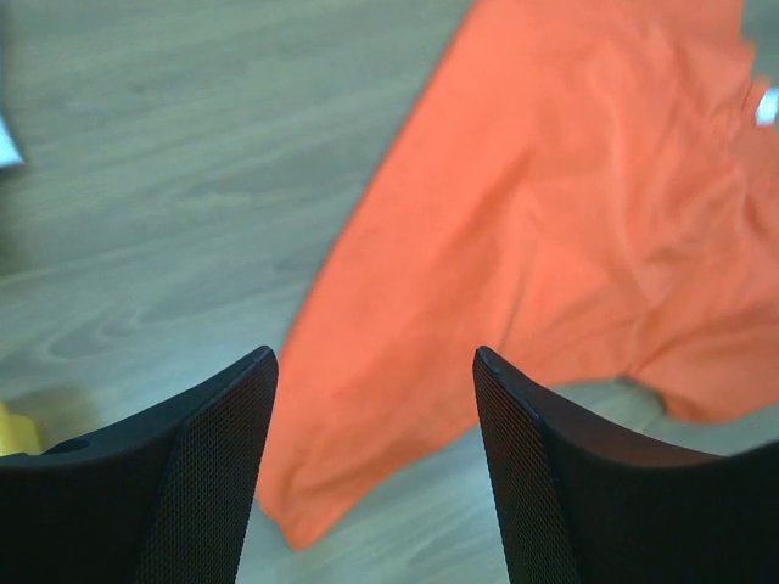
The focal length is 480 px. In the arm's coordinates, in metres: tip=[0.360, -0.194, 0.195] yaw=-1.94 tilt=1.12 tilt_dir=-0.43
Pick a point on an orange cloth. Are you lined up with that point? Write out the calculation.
Orange cloth: pixel (566, 212)
Going straight down, the gripper lands at: (349, 389)
Gap right in the image ≈ 0.163 m
Gap up in the image ≈ 0.134 m
Image right, in the arm's axes = (cos(yaw), sin(yaw)) = (cos(-1.94), sin(-1.94)) = (-0.361, -0.933)
Image up, in the arm's axes = (-sin(yaw), cos(yaw)) = (0.933, -0.361)
Move = gap right × image right + gap up × image up = 0.163 × (-0.361, -0.933) + 0.134 × (0.933, -0.361) = (0.066, -0.200) m
New position = tip + move = (0.360, -0.194) + (0.066, -0.200) = (0.426, -0.394) m
Distance to move = √(0.066² + (-0.200)²) = 0.211 m
Lined up (within 0.02 m)? 0.211 ≥ 0.02, so no
